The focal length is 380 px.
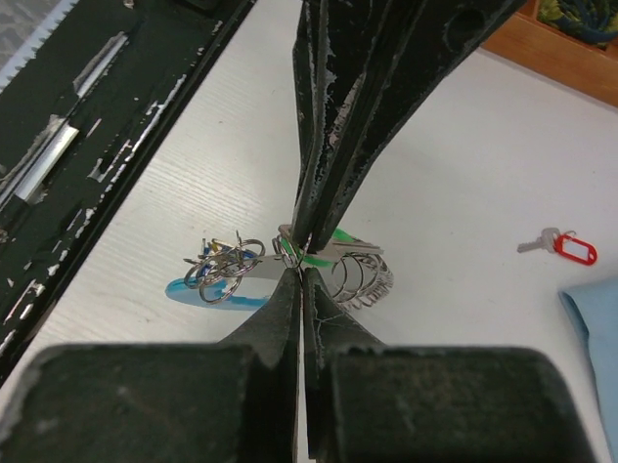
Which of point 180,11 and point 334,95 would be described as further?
point 180,11

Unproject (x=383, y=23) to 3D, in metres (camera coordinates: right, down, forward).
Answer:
(0.017, -0.048, 0.087)

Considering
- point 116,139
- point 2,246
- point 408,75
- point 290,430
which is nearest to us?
point 290,430

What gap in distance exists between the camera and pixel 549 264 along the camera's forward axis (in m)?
0.366

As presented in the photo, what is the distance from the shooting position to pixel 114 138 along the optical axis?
0.314m

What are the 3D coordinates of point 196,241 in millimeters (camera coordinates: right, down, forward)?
(-91, 8, 309)

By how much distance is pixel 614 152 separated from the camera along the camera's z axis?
1.360 ft

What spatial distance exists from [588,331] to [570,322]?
19 millimetres

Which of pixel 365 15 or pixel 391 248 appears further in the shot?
pixel 391 248

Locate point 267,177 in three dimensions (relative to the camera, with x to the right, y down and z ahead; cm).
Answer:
(-3.6, -4.7, 33.3)

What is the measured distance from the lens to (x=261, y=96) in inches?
13.80

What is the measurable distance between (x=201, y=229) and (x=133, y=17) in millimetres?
206

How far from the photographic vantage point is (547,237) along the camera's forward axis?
1.221 feet

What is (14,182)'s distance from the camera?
0.290 meters

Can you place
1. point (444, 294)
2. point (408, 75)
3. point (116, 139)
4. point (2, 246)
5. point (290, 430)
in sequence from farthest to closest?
1. point (444, 294)
2. point (116, 139)
3. point (2, 246)
4. point (408, 75)
5. point (290, 430)

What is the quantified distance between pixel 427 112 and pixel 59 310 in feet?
1.199

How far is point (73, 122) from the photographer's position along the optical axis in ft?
1.016

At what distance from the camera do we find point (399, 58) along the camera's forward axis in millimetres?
90

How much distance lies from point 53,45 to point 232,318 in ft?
0.905

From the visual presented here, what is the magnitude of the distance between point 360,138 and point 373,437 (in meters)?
0.086

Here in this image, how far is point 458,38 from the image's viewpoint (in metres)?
0.086

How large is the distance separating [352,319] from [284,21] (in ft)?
1.194

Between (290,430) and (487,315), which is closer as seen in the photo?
(290,430)
